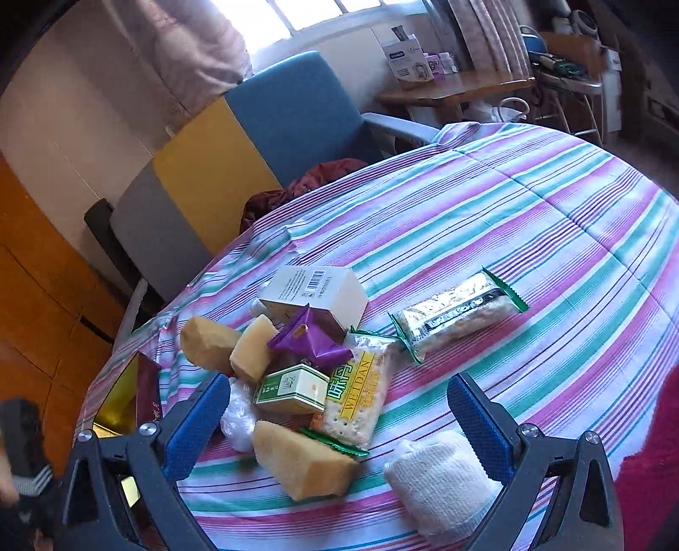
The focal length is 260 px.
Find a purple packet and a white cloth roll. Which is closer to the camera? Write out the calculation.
Purple packet: pixel (312, 337), depth ≈ 21.4 cm
White cloth roll: pixel (442, 479), depth ≈ 10.9 cm
Depths: 10.9 < 21.4
Answer: white cloth roll
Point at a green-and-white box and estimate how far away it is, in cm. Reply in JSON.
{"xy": [292, 387], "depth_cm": 19.0}
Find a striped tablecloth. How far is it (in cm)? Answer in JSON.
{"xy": [530, 221], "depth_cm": 23.3}
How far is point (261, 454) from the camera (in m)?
0.16
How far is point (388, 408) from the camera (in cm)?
19.5
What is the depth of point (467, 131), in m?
0.42
